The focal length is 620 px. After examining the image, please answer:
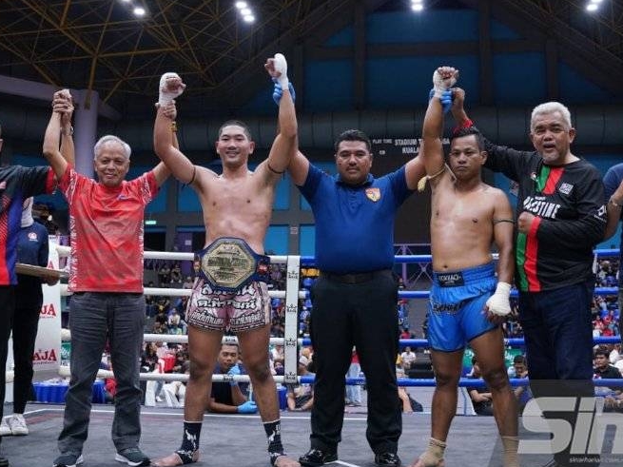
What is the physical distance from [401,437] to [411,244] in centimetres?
1134

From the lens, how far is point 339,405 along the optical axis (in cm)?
281

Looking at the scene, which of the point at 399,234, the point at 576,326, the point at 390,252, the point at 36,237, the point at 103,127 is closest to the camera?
the point at 576,326

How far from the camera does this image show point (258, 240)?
116 inches

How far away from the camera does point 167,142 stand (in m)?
2.95

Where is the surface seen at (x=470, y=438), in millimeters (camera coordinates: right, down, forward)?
(880, 1138, 3346)

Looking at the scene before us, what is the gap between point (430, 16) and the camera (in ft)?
54.5

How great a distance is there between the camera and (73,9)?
15.0m

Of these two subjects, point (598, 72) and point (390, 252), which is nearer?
point (390, 252)

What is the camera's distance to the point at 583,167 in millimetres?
2549

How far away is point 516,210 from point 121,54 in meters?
14.2

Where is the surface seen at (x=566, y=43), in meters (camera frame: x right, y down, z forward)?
(6.71, -5.01, 15.95)

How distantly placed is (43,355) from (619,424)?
369 cm

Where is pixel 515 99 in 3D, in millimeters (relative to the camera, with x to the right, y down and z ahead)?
(5347, -3518, 15979)

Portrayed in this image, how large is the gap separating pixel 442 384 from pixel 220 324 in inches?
40.9

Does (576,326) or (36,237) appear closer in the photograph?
(576,326)

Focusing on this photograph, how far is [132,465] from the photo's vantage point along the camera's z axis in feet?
9.00

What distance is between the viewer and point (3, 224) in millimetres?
2957

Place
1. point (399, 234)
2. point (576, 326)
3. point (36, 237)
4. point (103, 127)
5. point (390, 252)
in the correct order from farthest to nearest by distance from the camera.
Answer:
1. point (103, 127)
2. point (399, 234)
3. point (36, 237)
4. point (390, 252)
5. point (576, 326)

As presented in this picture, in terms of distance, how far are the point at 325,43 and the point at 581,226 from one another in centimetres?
1573

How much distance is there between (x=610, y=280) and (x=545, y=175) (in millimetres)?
14761

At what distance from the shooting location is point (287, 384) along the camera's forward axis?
4.58 meters

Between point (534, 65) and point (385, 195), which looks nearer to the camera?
point (385, 195)
